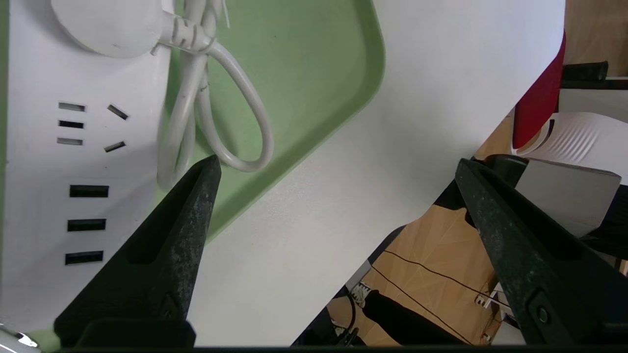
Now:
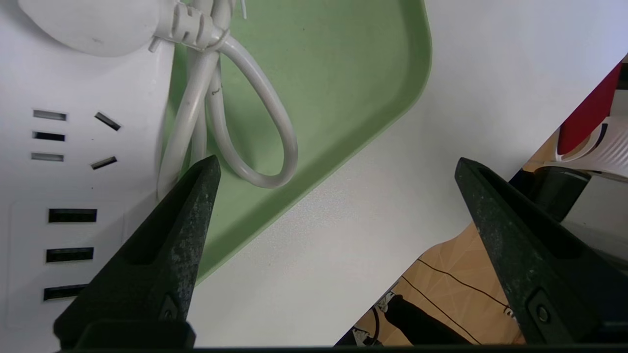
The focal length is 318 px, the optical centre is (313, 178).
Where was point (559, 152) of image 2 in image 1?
[514, 146]
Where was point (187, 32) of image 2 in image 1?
[184, 39]
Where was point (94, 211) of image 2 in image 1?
[106, 187]
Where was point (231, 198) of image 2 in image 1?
hidden
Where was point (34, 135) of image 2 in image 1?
[59, 123]
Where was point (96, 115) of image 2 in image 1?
[108, 107]
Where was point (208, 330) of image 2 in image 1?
[200, 304]
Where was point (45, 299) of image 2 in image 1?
[66, 263]
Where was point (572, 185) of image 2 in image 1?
[514, 169]
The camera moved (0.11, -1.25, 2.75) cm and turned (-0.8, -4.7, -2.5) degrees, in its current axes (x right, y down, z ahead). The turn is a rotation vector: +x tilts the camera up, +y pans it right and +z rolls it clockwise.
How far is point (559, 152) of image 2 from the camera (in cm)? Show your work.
In image 1: (514, 146)
Lens distortion: small
With the camera's turn undone = (514, 146) rotated by (0.8, 4.7, 2.5) degrees = (554, 149)
Disparity in x = 554 - 559 = -5 px, too small to triangulate
Estimated depth ≈ 115.8 cm
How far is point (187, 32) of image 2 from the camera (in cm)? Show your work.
In image 1: (184, 39)
Lens distortion: small
With the camera's turn undone = (184, 39) rotated by (0.8, 4.7, 2.5) degrees = (219, 33)
Disparity in x = 219 - 187 = 32 px
Pixels from centre = 219 - 313 = -94 px
Depth = (focal length × move right - pixels from centre × move ahead) / disparity = (318 × 0.11 - (-94) × 2.75) / 32 = (34.98 - (-258.5)) / 32 = 293.48 / 32 = 9.2 cm
